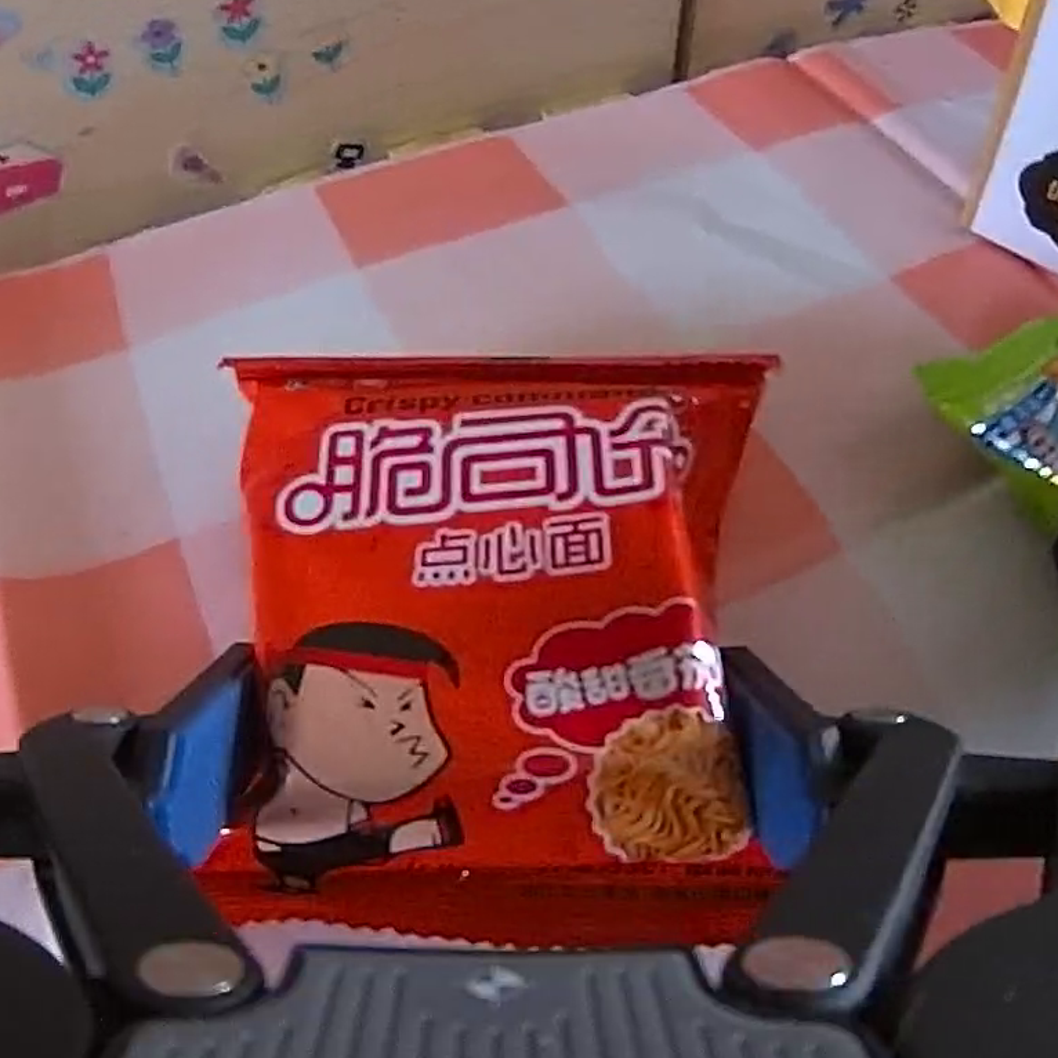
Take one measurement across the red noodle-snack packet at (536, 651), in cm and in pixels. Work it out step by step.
Real size ≈ 5.9 cm
Opposite edges: (259, 653), (717, 651)
Size in the image = √((717 - 259)² + (653 - 651)²) = 458 px
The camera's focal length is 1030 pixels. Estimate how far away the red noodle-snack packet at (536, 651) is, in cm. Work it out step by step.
Distance = focal length · real size / size in the image = 1030 · 5.9 / 458 = 13.3 cm
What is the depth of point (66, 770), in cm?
8.4
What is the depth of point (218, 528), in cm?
18.7
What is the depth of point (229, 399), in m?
0.208
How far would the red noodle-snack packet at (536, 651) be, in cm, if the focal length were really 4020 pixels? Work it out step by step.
Distance = focal length · real size / size in the image = 4020 · 5.9 / 458 = 51.8 cm
